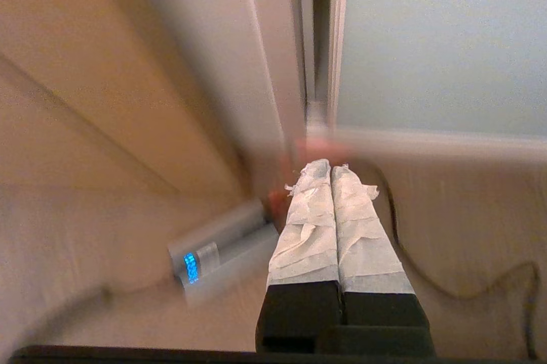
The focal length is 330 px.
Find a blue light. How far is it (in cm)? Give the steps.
Location: (190, 261)
Edge pixels: (188, 253), (195, 282)
Size in pixels = √((195 - 188)² + (282 - 253)²) = 30 px
Actual size ≈ 5.7 cm
Distance from the camera = focal length × actual size / size in pixels = 330 × 5.7 / 30 = 62.7 cm
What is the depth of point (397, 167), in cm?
75.4
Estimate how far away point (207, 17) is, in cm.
41.4
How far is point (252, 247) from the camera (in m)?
0.651
